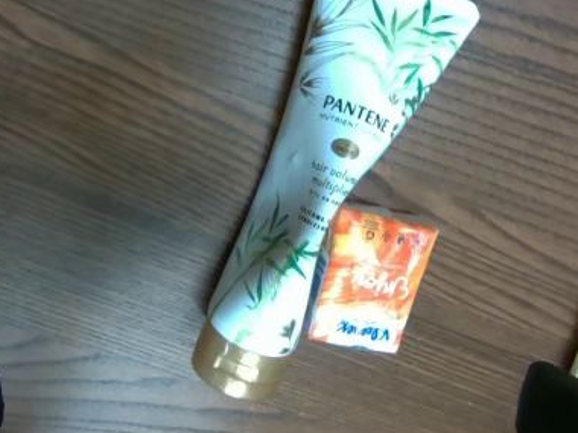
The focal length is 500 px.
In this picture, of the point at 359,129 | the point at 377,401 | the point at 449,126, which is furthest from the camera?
the point at 377,401

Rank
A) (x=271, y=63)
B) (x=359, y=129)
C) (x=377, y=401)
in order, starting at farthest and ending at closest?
(x=377, y=401) → (x=271, y=63) → (x=359, y=129)

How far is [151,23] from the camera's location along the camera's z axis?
0.225 m

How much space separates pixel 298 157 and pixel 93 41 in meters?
0.110

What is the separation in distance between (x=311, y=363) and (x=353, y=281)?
0.077 metres

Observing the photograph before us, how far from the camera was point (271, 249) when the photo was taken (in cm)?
22.5

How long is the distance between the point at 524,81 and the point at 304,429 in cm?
24.1

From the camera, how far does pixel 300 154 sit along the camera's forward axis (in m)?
0.222

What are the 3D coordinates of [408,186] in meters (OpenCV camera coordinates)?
(0.064, -0.017, 0.275)

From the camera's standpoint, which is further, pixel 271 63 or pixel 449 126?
pixel 449 126

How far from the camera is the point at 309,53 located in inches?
8.72

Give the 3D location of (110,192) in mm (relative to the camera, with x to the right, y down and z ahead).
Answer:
(-92, -12, 247)

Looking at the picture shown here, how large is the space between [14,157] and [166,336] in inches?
4.97

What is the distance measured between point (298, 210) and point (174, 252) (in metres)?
0.083

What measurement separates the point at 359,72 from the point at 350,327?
0.129 m

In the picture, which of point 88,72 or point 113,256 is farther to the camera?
point 113,256

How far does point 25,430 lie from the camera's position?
0.283m

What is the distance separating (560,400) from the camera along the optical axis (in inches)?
3.20

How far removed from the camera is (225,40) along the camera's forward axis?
0.234m

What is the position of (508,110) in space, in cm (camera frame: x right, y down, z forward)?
(11.6, -5.7, 27.1)

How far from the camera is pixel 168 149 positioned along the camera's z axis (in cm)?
24.5

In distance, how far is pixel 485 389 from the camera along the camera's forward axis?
0.331m

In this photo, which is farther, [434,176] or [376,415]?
[376,415]
